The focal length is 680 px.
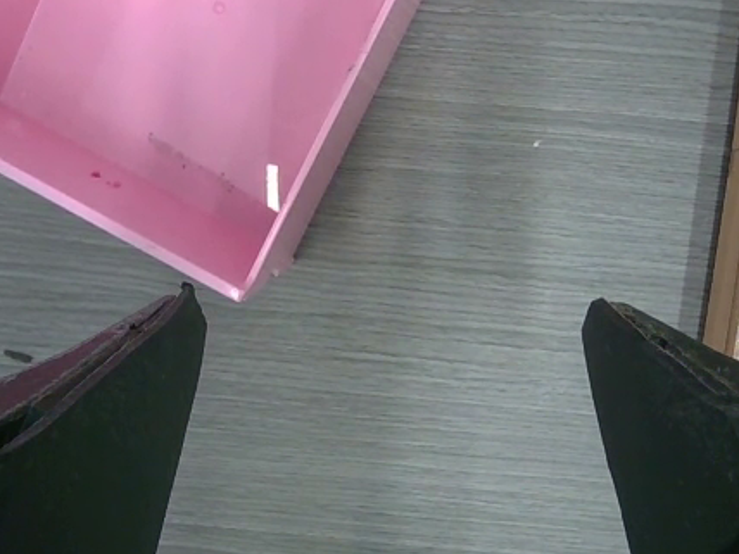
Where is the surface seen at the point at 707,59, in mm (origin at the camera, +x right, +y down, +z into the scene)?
(138, -88, 262)

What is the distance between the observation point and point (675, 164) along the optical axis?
27.0 cm

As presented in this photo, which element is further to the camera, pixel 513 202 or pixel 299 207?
pixel 513 202

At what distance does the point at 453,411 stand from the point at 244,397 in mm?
92

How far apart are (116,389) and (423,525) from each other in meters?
0.228

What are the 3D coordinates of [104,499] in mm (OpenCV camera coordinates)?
(-39, 33, 104)

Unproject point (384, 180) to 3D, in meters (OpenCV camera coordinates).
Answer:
(0.006, -0.041, 0.284)

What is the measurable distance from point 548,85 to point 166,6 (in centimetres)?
16.1

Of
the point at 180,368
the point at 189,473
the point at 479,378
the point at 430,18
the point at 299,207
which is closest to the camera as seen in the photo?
the point at 180,368

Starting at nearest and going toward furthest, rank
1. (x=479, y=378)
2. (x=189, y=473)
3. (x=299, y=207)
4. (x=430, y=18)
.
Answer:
1. (x=299, y=207)
2. (x=430, y=18)
3. (x=479, y=378)
4. (x=189, y=473)

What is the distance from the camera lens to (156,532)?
0.126 meters

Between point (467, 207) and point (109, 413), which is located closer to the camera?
point (109, 413)

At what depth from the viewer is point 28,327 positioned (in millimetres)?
311

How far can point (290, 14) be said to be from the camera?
0.898 feet

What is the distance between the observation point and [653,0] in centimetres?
26.0

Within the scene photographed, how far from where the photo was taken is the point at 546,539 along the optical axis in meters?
0.301

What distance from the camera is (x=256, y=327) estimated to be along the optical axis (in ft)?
0.982

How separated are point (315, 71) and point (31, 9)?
0.397 ft

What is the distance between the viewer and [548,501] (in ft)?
0.978

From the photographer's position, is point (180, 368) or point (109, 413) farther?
point (180, 368)

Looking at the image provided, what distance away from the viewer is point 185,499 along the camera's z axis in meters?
0.316

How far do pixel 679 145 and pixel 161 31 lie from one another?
0.220 m

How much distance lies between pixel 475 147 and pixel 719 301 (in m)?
0.117
